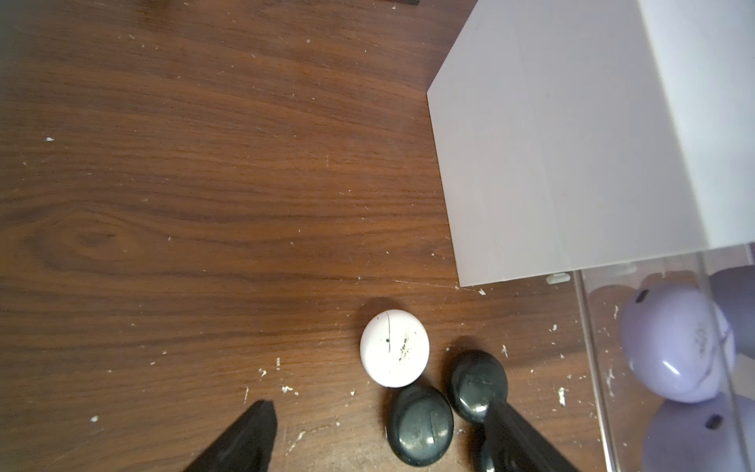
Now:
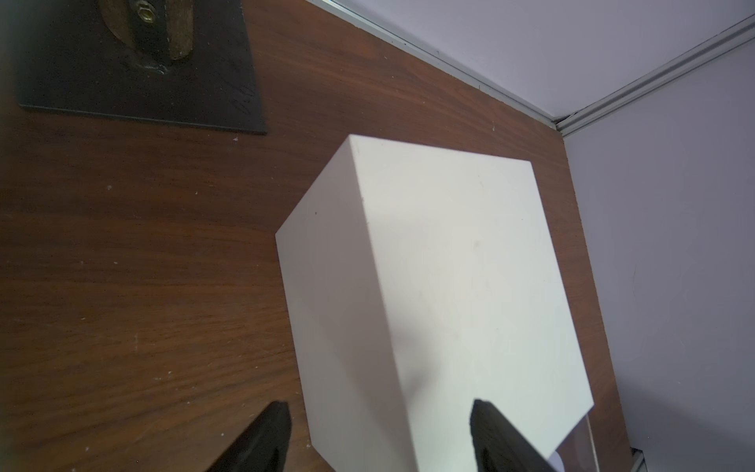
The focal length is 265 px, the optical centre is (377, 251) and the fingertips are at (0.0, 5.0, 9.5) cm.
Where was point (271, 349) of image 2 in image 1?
[424, 193]
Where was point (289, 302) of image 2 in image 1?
[440, 152]
